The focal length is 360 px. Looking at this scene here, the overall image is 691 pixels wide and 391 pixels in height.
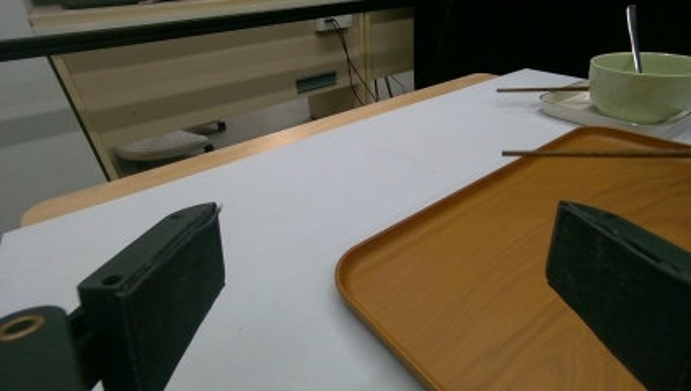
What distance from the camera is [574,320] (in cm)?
20.0

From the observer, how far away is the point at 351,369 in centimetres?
18.6

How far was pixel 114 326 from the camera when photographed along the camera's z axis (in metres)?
0.058

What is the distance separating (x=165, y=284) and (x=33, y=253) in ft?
1.018

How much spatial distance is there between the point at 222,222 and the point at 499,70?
4.158 ft

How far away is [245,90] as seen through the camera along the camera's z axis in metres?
1.405

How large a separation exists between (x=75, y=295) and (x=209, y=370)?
0.419 feet

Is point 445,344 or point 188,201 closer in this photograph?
point 445,344

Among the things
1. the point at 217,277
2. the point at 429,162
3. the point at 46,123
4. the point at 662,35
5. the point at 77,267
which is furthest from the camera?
the point at 46,123

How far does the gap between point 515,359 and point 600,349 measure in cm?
4.6

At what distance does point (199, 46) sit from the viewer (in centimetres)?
124.0

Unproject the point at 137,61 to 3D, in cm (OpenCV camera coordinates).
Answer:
(-68.6, -44.3, 115.5)

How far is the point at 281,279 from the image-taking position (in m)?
0.246

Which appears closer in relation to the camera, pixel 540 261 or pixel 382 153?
pixel 540 261

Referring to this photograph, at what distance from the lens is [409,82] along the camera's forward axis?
1.859m

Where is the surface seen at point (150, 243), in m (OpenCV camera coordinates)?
(-0.040, 0.010, 0.072)

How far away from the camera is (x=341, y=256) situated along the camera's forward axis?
9.43 inches
